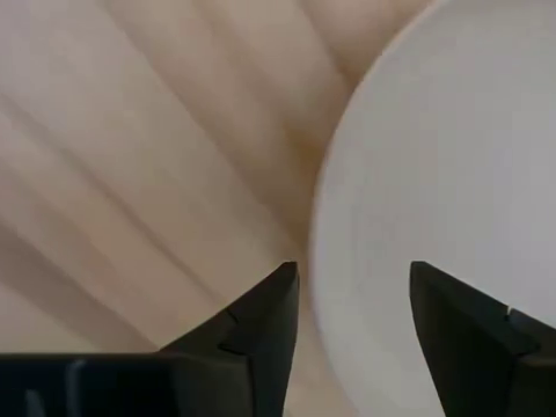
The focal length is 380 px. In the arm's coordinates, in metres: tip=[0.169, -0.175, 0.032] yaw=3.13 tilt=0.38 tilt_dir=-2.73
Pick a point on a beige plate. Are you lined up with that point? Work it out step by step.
Beige plate: at (512, 174)
Where the gripper would land: (303, 225)
Error right in the picture ≈ 0.103 m
Error up in the picture ≈ 0.021 m
Picture right, in the arm's axes = (cos(yaw), sin(yaw)) = (cos(3.13), sin(3.13)) = (-1.000, 0.012)
Picture up, in the arm's axes = (-sin(yaw), cos(yaw)) = (-0.012, -1.000)
Move = error right · picture right + error up · picture up = 0.103 · (-1.000, 0.012) + 0.021 · (-0.012, -1.000) = (-0.103, -0.020) m
Goal = tip + move = (0.169, -0.175) + (-0.103, -0.020) = (0.066, -0.195) m
Length of the move = √((-0.103)² + (-0.020)²) = 0.105 m
Lined up (within 0.02 m)? 0.105 ≥ 0.02, so no
